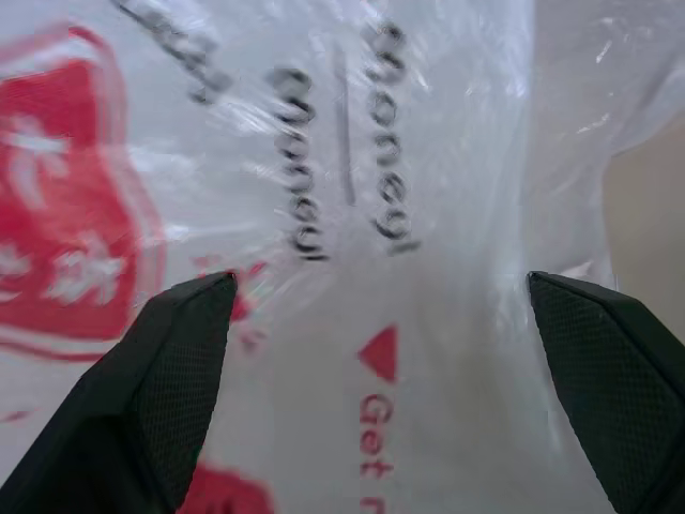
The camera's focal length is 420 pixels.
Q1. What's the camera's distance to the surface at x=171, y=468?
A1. About 6.7 centimeters.

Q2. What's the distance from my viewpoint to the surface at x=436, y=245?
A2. About 12.8 centimeters.

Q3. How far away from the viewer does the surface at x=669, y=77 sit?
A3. About 13.3 centimeters.

